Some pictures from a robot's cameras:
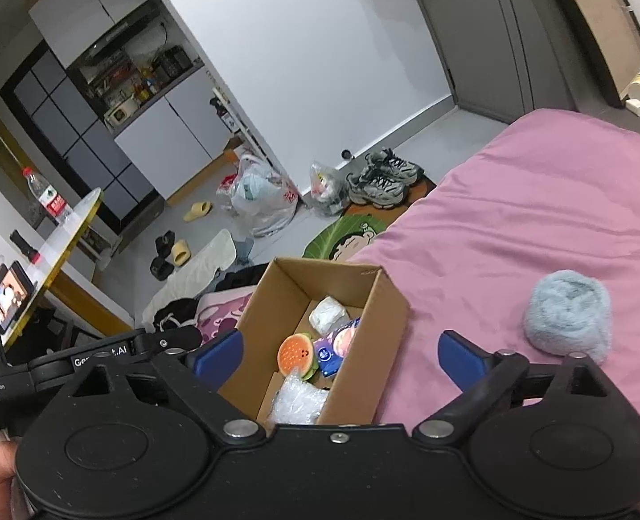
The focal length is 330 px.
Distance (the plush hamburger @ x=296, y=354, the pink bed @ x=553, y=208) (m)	0.368
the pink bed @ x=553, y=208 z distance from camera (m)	0.340
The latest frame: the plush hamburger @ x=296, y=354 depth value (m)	0.379
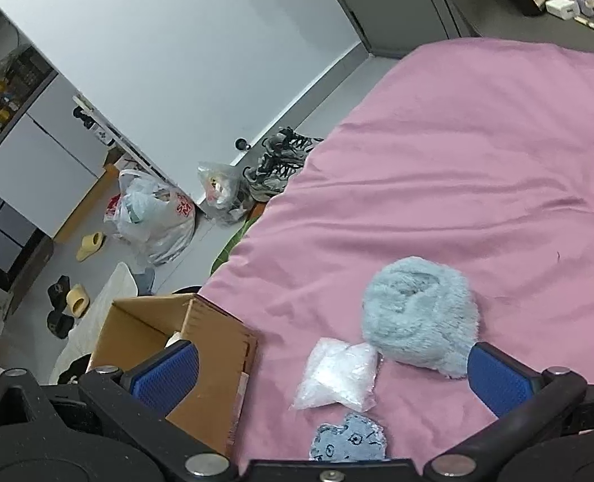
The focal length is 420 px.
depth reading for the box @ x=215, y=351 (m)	0.360
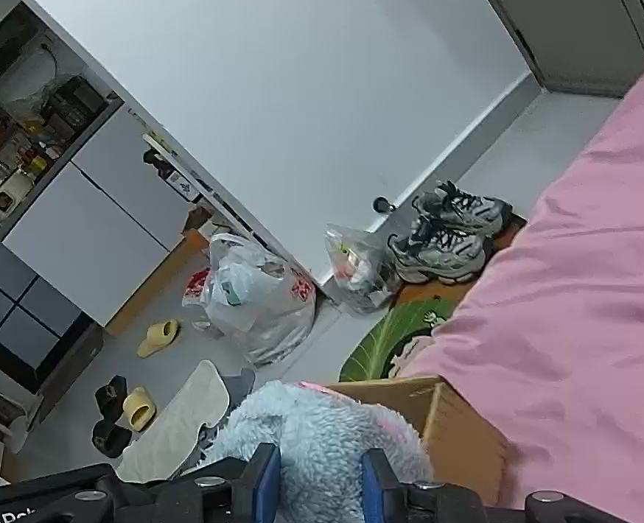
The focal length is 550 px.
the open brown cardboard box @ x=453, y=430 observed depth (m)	0.279
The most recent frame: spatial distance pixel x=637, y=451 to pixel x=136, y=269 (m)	2.377
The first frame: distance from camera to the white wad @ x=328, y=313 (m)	0.391
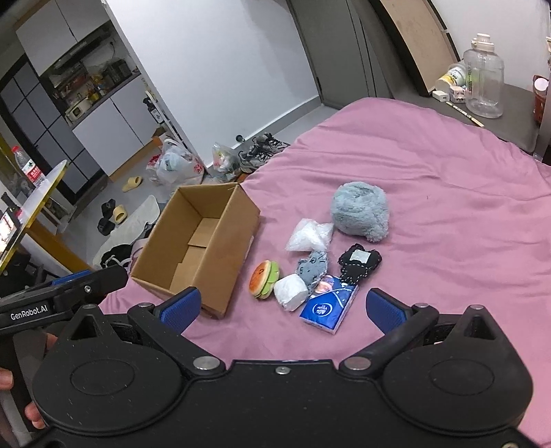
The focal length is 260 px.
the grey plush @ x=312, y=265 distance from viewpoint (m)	0.347
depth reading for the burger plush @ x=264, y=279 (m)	0.352
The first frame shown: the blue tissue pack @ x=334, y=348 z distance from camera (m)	0.361
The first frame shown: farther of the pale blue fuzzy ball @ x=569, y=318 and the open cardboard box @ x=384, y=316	open cardboard box
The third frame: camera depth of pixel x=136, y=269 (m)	2.409
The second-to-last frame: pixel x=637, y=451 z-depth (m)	0.265
